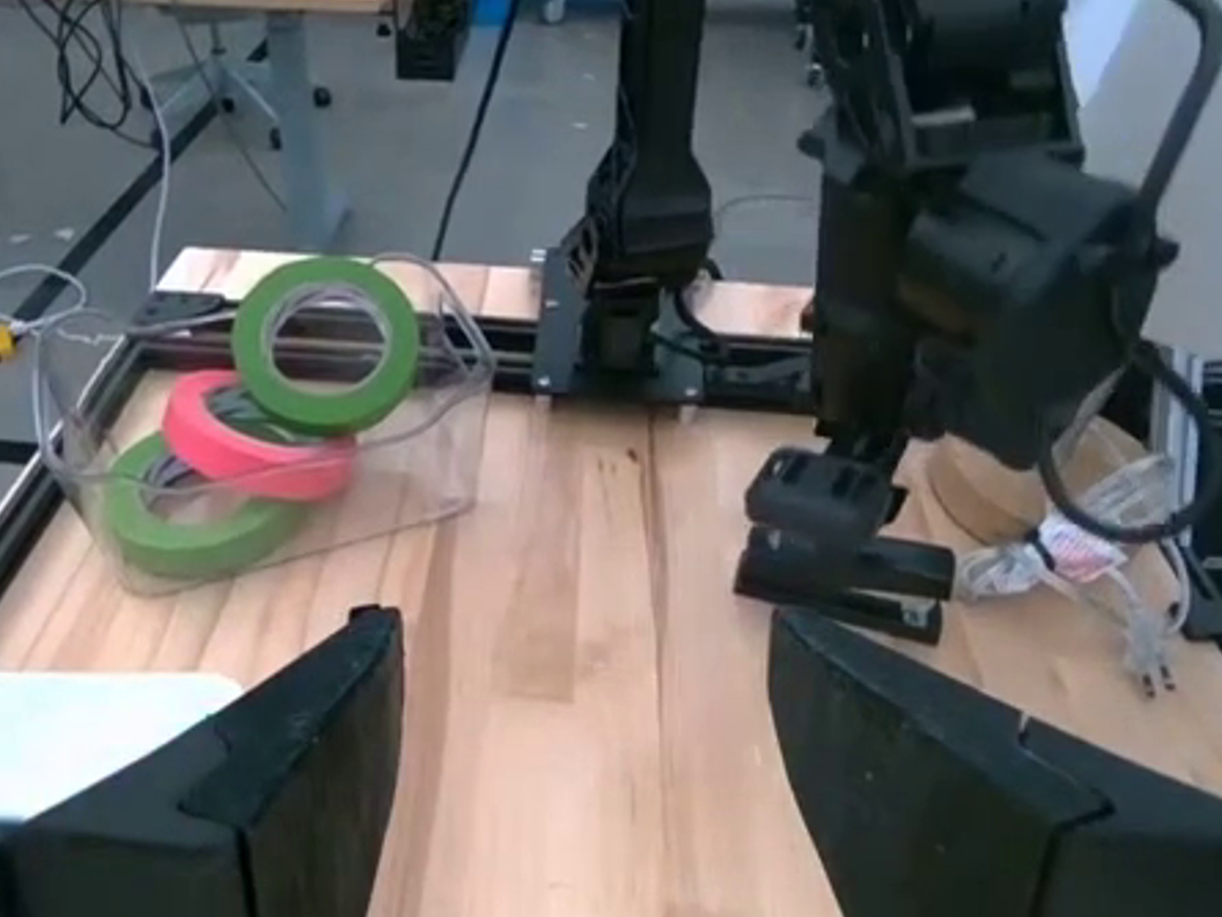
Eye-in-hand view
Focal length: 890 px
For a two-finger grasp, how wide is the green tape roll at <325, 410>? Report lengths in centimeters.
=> 11.8 centimeters
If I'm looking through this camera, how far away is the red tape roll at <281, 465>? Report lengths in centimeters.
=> 52.1 centimeters
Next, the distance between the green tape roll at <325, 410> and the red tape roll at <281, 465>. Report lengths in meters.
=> 0.053 meters
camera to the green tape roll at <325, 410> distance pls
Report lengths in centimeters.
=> 55.7 centimeters
